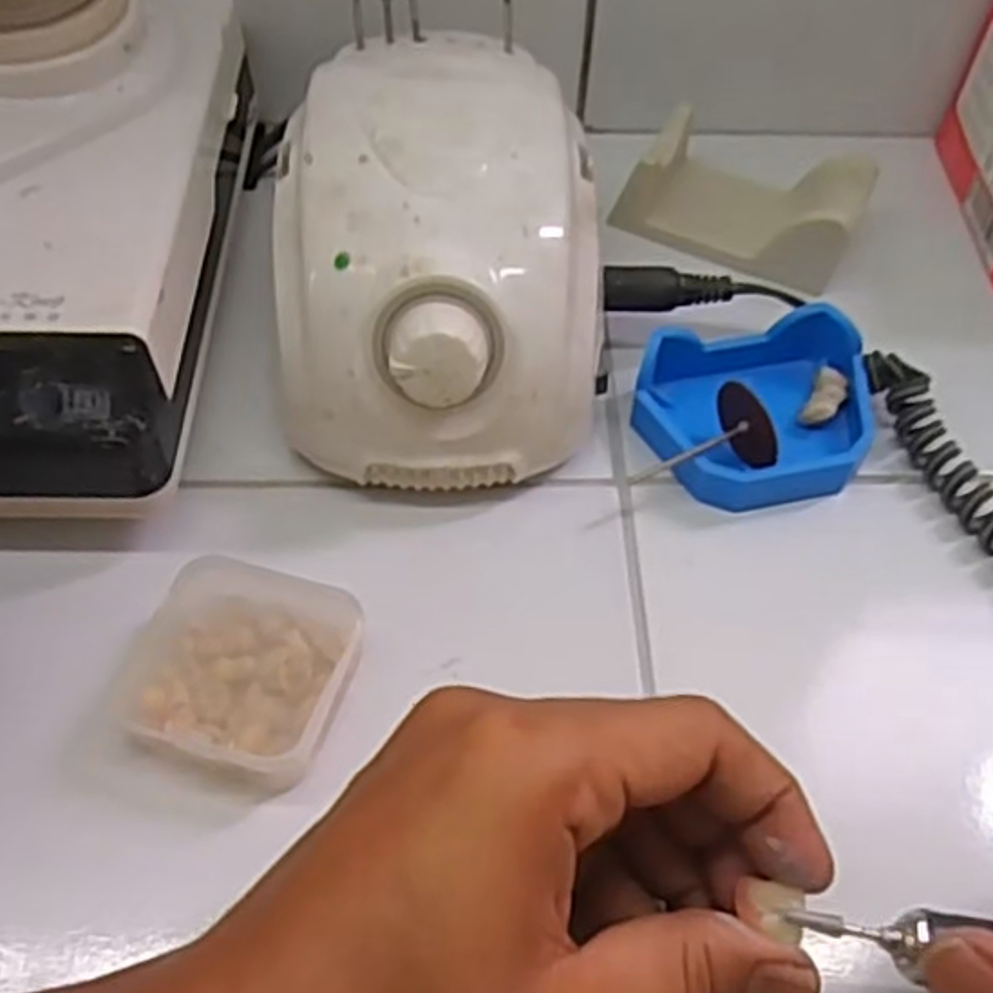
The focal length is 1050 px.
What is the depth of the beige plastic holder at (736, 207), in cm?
40.3
